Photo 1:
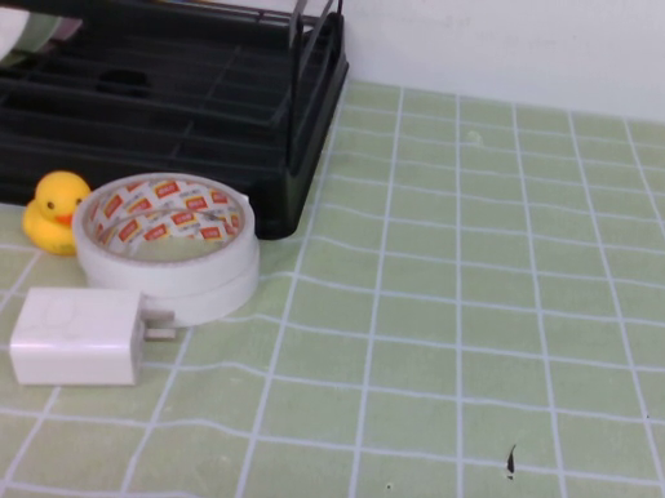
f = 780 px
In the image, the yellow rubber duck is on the left.
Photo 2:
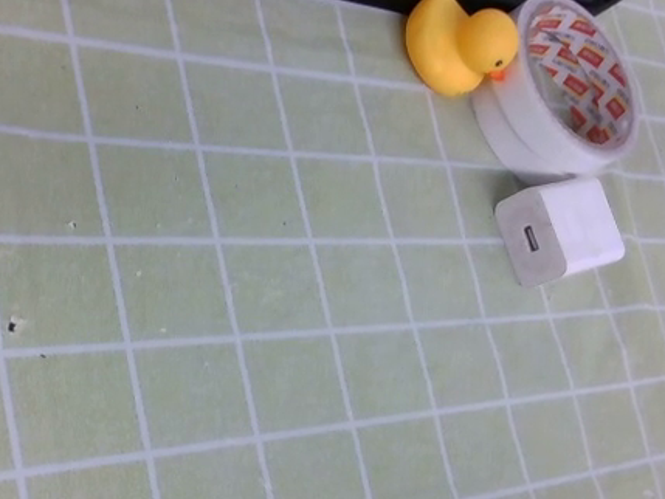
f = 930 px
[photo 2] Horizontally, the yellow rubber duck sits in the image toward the right.
